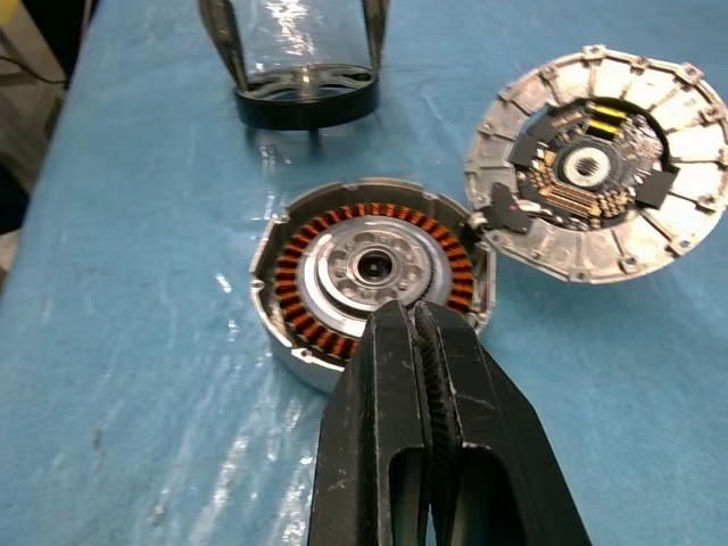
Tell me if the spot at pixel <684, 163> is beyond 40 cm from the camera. No.
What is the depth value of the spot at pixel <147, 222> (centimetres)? It's about 23 cm away.
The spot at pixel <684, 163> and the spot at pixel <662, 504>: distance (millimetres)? My estimate is 120 mm.
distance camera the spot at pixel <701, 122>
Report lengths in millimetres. The camera is 159 mm from the spot at pixel <701, 122>.
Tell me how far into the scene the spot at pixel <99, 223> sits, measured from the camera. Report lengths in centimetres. The camera is 23 cm from the spot at pixel <99, 223>.
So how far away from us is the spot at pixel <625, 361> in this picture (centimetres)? Its depth is about 18 cm.
